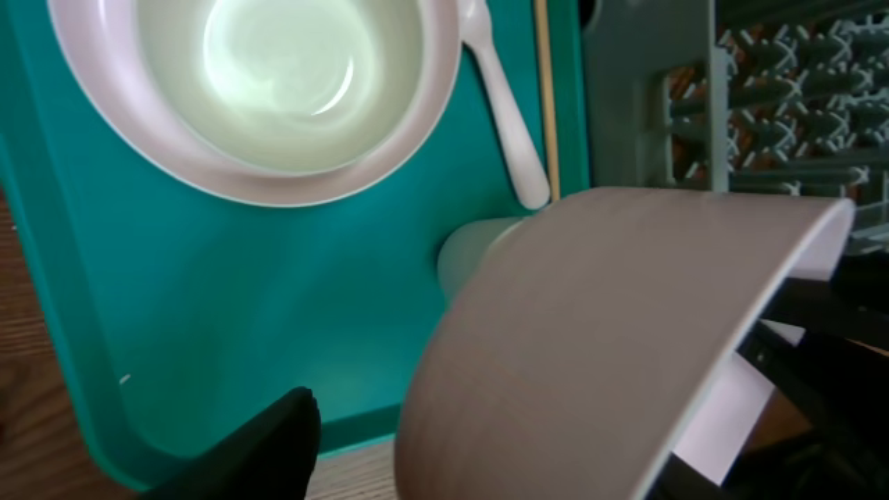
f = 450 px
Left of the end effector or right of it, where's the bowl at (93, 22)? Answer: left
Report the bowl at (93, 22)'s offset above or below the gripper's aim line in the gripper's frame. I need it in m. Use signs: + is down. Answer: -0.076
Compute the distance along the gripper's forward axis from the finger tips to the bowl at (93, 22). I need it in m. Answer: 0.153
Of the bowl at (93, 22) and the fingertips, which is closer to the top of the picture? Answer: the bowl at (93, 22)
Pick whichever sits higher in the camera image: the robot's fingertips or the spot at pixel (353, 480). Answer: the robot's fingertips
